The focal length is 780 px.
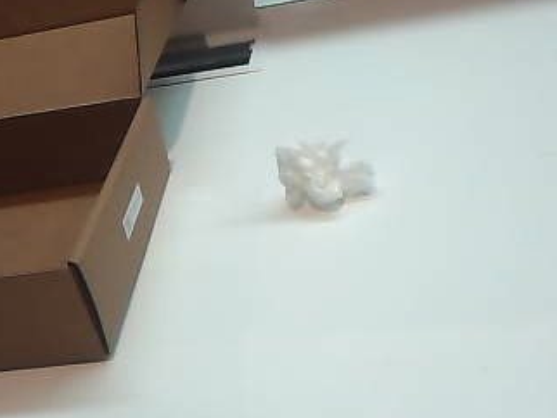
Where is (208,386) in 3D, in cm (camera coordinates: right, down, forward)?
(-3.4, 8.4, 37.8)

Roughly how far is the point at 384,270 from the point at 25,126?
27.6 centimetres

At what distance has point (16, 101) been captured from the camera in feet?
1.835

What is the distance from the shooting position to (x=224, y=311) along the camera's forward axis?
419 mm

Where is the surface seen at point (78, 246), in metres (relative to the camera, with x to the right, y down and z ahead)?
(-0.098, 0.018, 0.382)

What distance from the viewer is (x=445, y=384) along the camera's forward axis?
0.353m

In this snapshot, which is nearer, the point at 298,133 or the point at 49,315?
the point at 49,315

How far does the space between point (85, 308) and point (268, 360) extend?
0.093 metres

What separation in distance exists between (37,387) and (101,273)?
66 millimetres

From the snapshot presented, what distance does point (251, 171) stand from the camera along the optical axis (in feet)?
1.745

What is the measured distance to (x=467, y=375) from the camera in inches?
13.95

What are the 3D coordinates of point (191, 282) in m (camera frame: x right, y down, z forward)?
(-0.049, 0.042, 0.444)

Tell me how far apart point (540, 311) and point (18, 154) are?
362mm

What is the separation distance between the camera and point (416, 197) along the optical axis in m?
0.470

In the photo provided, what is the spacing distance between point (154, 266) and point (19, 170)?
159mm

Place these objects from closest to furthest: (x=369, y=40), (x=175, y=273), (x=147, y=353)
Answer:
(x=147, y=353) → (x=175, y=273) → (x=369, y=40)

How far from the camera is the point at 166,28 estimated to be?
0.597m

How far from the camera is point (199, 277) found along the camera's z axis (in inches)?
17.60

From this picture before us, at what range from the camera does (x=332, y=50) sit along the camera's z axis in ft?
2.191

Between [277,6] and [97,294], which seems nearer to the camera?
[97,294]

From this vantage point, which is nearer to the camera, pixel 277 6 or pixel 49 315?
pixel 49 315

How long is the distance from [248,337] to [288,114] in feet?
0.766

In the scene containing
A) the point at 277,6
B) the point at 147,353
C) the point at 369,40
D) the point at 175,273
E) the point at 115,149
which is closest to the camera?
the point at 147,353
